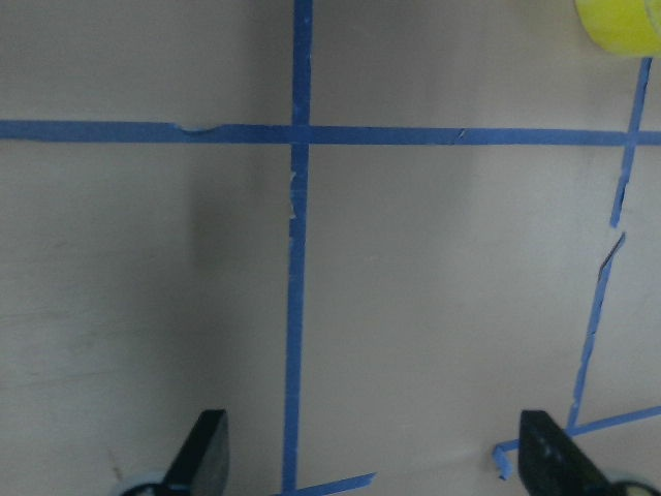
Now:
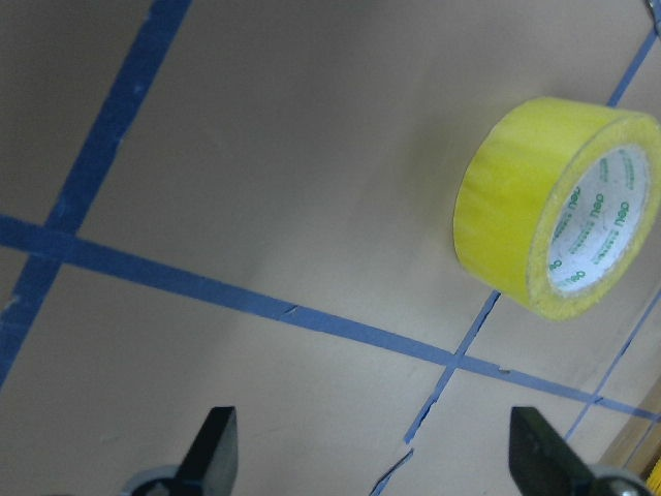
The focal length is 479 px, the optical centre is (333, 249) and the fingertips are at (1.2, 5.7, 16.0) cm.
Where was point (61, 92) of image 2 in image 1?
[270, 41]
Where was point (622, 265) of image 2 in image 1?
out of view
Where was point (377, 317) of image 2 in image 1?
[538, 120]
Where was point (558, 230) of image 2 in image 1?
out of view
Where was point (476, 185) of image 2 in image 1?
out of view
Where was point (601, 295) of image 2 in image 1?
out of view
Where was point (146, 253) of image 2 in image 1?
[352, 123]
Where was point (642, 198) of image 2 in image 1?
out of view
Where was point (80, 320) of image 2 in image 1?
[331, 178]
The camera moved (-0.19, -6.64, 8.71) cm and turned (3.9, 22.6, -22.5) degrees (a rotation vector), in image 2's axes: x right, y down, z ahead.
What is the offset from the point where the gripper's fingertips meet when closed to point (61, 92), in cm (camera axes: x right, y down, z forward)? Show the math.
Same point in image 1: (270, 41)
Lens distortion: small
Without the rotation = (270, 41) rotated by (-3.9, -22.6, 22.5) degrees = (157, 12)
Shift in x = 157 − 61 = 96 px
Pixels from centre = 157 − 333 = -176 px
Depth = (focal length × move right − pixels from centre × move ahead) ÷ shift = (479 × (-0.19) − (-176) × 8.71) ÷ 96 = (-91.01 − (-1532.96)) ÷ 96 = 1441.95 ÷ 96 = 15.0 cm
Right of the camera = (x − centre x) × depth ÷ focal length = (61 − 333) × 15.0 ÷ 479 = -8.5 cm
Down from the camera = (y − centre y) × depth ÷ focal length = (92 − 249) × 15.0 ÷ 479 = -4.9 cm
Offset = (right, down, depth) − fingertips = (-8.5, -4.9, 15.0) − (1.2, 5.7, 16.0) = (-9.7, -10.6, -1.0) cm
Between the fingers? no
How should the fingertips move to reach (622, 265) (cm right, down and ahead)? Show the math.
Same point in image 1: out of view, so can't triangulate
Depth ≈ 28.4 cm
Right of the camera = (x − centre x) × depth ÷ focal length = (622 − 333) × 28.4 ÷ 479 = 17.1 cm
Down from the camera = (y − centre y) × depth ÷ focal length = (265 − 249) × 28.4 ÷ 479 = 0.9 cm
Offset = (right, down, depth) − fingertips = (17.1, 0.9, 28.4) − (1.2, 5.7, 16.0) = (15.9, -4.8, 12.4) cm
Between the fingers? no
